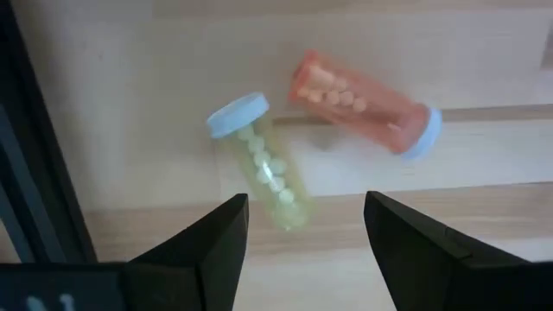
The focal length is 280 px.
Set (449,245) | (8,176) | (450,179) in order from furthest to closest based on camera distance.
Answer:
(450,179) → (8,176) → (449,245)

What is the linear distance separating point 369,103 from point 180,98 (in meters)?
0.085

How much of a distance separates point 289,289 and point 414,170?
101 millimetres

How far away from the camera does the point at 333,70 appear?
125 mm

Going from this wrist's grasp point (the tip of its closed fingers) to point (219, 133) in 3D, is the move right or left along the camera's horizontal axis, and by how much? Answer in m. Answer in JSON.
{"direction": "left", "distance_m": 0.036}

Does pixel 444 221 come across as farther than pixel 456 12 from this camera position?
Yes

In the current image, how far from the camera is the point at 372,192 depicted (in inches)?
4.24

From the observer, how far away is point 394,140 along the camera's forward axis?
12.2 centimetres

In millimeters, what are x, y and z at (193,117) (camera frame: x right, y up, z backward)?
(-40, 18, -130)

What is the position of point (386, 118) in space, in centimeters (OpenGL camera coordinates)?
(4.6, 1.7, -12.3)

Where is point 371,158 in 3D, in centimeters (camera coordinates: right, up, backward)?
(4.6, 0.0, -14.3)

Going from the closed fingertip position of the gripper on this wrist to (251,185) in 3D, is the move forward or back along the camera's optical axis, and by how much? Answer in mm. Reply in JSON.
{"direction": "forward", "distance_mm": 35}

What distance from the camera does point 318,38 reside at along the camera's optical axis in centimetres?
12.2

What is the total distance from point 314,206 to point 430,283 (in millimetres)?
87

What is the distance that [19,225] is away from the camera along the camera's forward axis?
121mm

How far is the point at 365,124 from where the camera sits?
125 millimetres

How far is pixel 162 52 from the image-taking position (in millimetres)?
120

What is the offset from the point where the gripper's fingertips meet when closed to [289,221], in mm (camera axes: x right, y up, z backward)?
(-6, -16, -44)

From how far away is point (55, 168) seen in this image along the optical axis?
0.126 metres

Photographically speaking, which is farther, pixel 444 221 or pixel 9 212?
pixel 444 221

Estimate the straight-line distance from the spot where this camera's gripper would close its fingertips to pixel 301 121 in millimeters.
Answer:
44

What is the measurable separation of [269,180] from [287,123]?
0.100 ft

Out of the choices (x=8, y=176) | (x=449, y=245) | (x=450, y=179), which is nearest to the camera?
(x=449, y=245)

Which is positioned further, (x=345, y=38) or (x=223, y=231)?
(x=345, y=38)

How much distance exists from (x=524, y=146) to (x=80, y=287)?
0.191m

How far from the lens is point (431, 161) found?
0.478ft

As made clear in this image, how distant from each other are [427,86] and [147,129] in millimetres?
133
